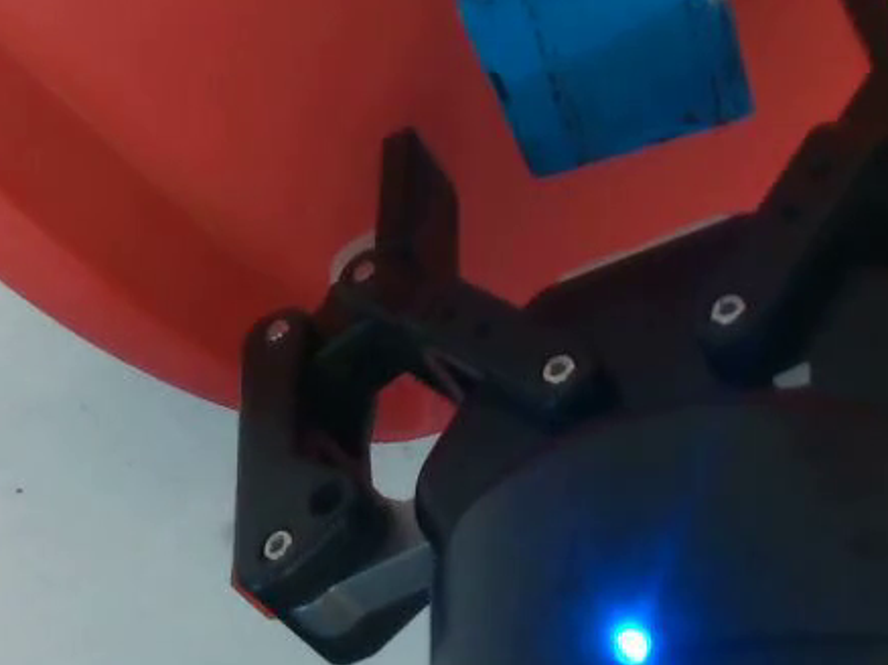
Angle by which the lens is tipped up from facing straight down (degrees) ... 51
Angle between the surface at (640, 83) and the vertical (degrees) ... 87
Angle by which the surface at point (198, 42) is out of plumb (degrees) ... 89
